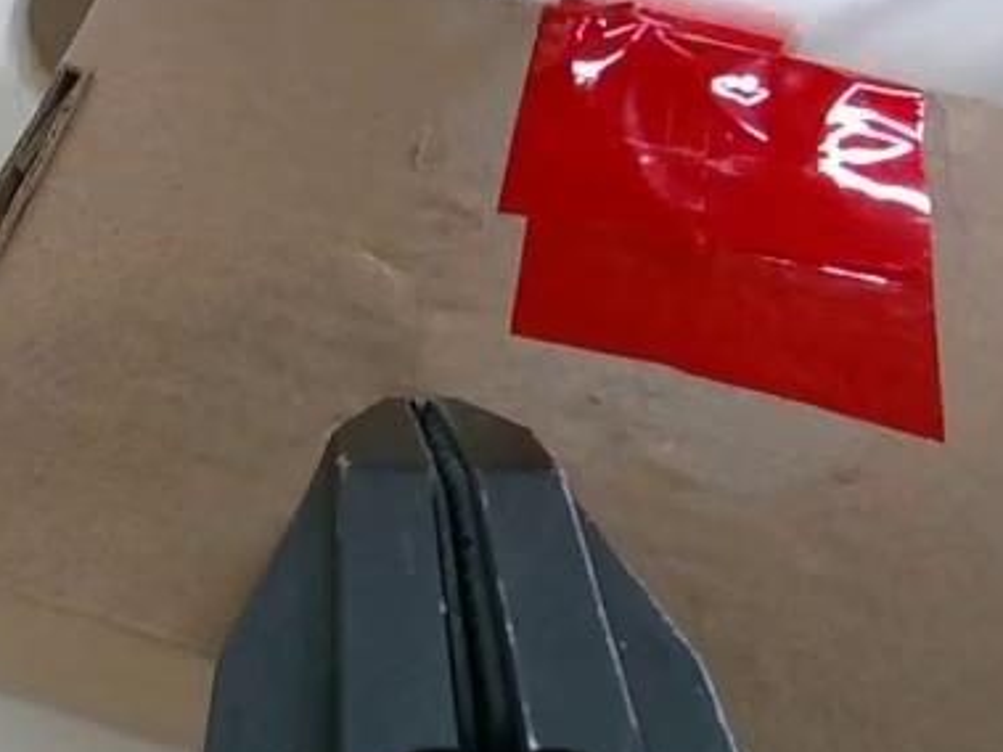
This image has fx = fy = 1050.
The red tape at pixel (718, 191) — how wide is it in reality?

Around 0.047m.

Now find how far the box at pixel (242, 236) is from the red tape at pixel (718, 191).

Around 0.054m.

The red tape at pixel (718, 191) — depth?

Around 0.117m.

